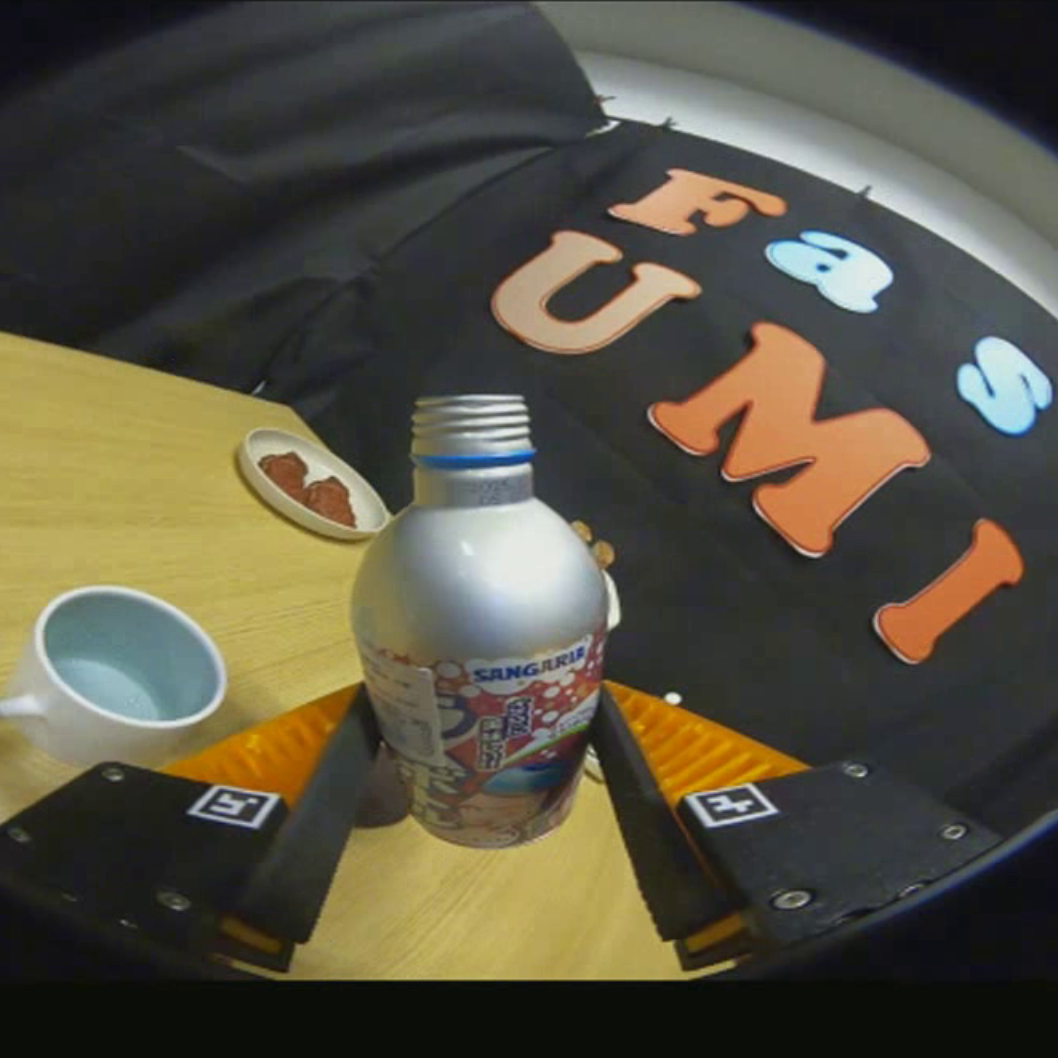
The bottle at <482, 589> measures 5.8 centimetres across.
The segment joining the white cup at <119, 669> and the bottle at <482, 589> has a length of 20.5 centimetres.
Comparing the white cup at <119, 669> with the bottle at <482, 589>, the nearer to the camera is the bottle.
